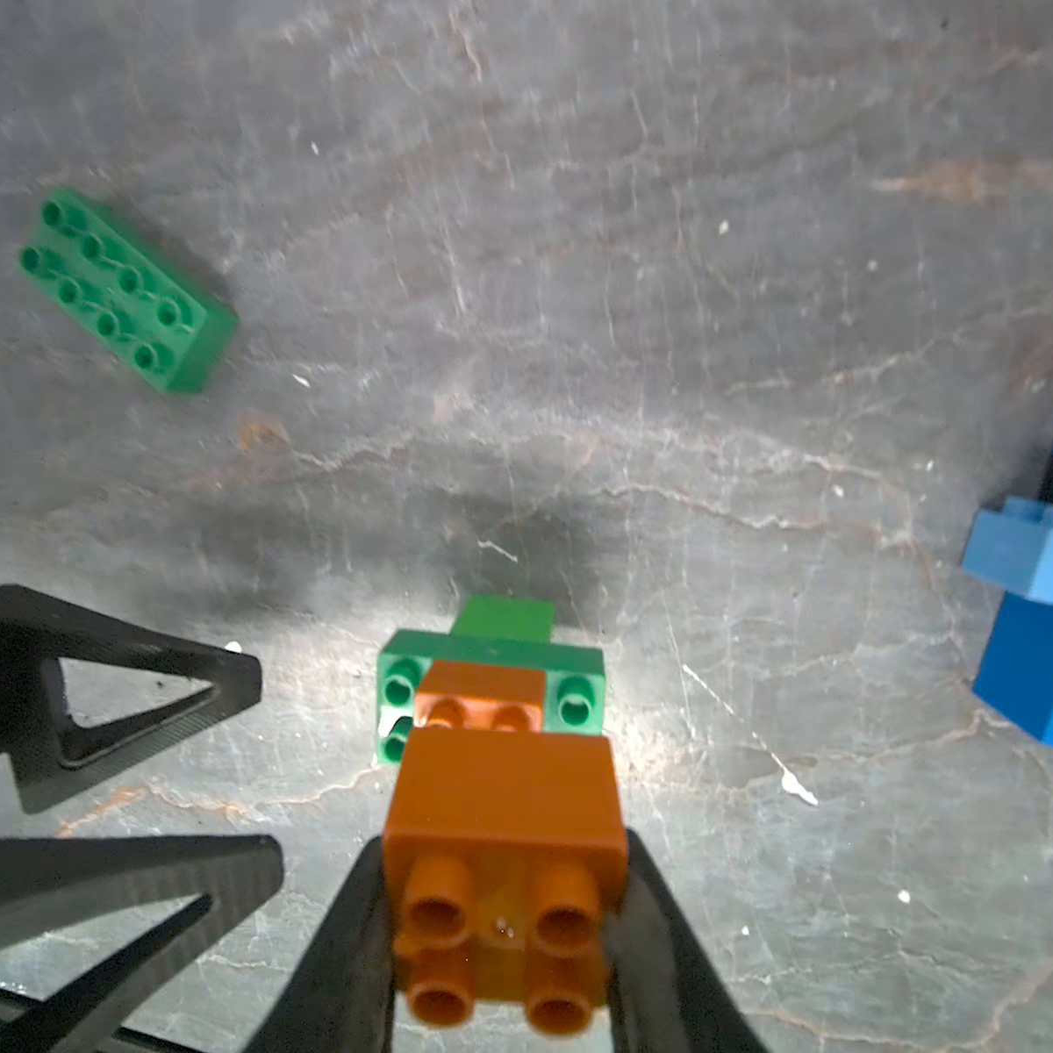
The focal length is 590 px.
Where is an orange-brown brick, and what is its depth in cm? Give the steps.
Pixel: (503, 831)
Edge pixels: (385, 872), (623, 888)
Size in the image = √((623 − 385)² + (888 − 872)²) = 239 px
True size ≈ 3.2 cm
Depth = focal length × true size / size in the image = 590 × 3.2 / 239 = 7.9 cm
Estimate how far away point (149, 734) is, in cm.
18.9
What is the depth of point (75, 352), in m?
0.223
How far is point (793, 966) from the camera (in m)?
0.226
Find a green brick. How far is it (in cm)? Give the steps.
Pixel: (134, 301)
Edge pixels: (91, 332), (157, 253)
Size in the image = √((157 − 91)² + (332 − 253)²) = 103 px
True size ≈ 3.3 cm
Depth = focal length × true size / size in the image = 590 × 3.3 / 103 = 18.9 cm
